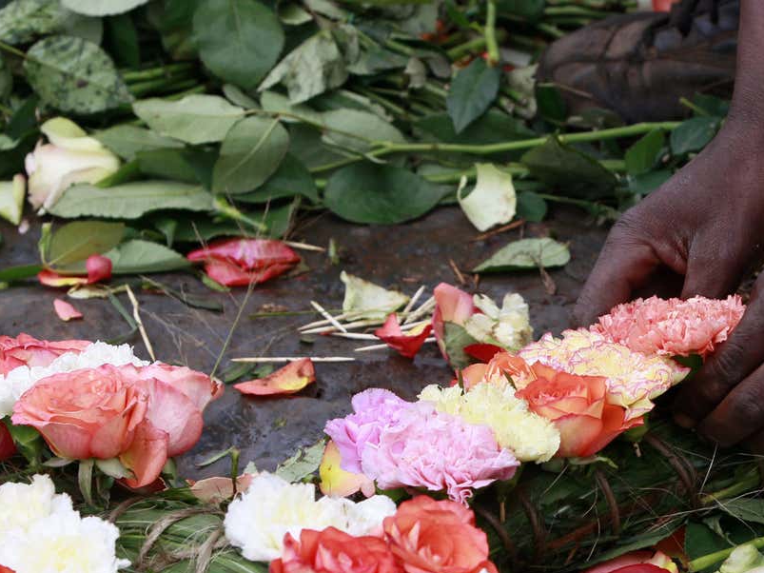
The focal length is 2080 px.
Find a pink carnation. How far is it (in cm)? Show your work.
Pixel: (418, 447)
Edge pixels: (324, 425), (514, 471)
Apparent span = √((514 − 324)² + (471 − 425)²) = 195 px
Actual span ≈ 7.8 cm
Distance = focal length × actual span / apparent span = 2080 × 7.8 / 195 = 83.2 cm
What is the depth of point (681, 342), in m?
0.89
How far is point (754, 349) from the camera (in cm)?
87.9
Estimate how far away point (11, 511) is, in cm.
78.4
